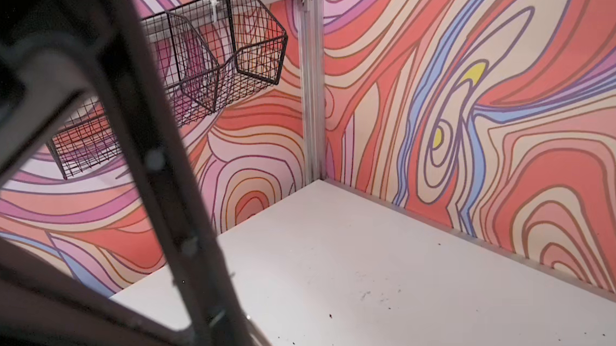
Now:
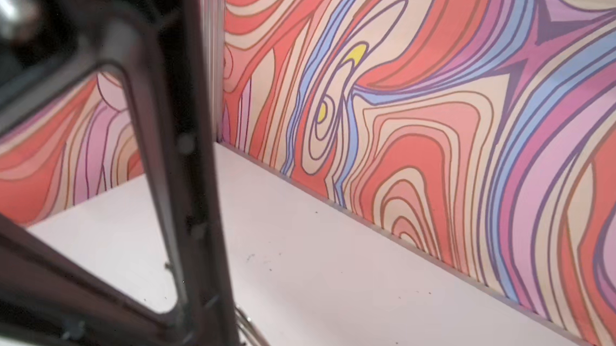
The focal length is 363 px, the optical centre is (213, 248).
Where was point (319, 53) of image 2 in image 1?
[429, 79]
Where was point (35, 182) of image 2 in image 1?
hidden
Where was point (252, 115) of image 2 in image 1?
[357, 150]
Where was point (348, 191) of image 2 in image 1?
[478, 218]
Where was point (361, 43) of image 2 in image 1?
[479, 62]
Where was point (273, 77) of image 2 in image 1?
[378, 110]
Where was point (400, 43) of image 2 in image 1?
[529, 54]
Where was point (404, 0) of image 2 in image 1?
[530, 9]
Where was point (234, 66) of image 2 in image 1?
[335, 104]
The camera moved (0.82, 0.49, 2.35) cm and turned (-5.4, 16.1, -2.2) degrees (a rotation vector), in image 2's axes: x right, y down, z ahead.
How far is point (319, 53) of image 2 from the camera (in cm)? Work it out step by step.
In image 1: (429, 79)
Lens distortion: small, but non-square pixels can throw off triangulation
Depth ≈ 62.2 cm
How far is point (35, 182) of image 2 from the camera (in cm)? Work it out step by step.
In image 1: hidden, so can't triangulate
Depth ≈ 65.6 cm
